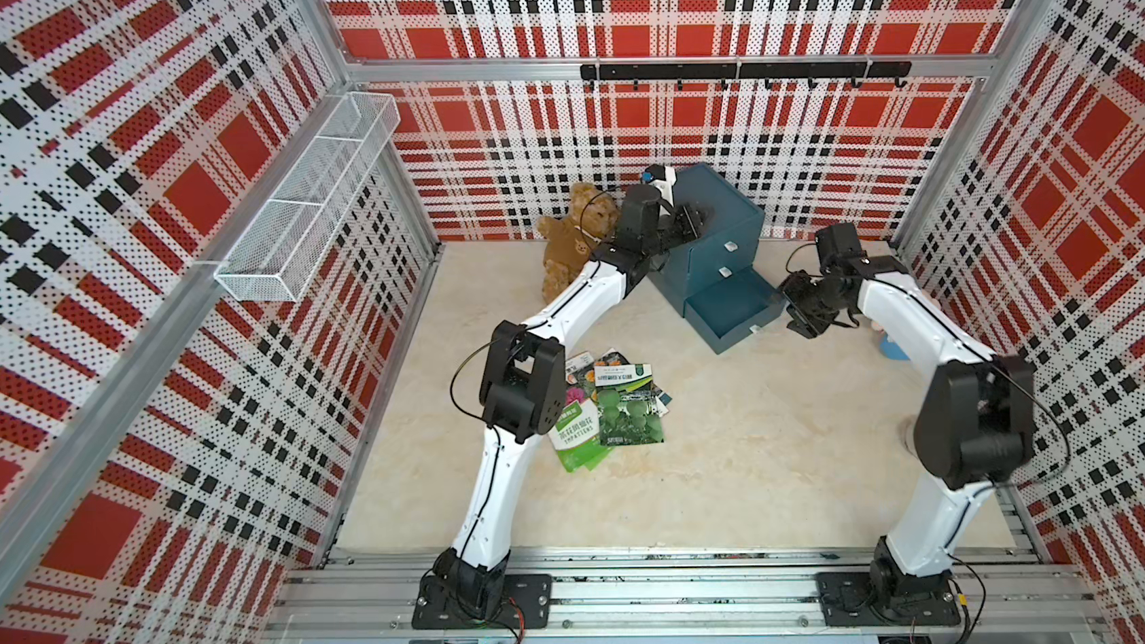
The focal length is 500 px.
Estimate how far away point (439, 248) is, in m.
1.26
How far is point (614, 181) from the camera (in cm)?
116.5
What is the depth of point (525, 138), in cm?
106.4
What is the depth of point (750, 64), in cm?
90.9
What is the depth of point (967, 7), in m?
0.85
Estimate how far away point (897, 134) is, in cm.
105.8
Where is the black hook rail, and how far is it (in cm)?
(900, 71), 90.9 cm
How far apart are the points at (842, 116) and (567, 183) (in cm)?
61.5
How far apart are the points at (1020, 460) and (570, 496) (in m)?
0.65
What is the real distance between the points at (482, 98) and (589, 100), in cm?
20.9
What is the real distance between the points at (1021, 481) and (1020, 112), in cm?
66.4
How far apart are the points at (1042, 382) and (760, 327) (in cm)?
48.4
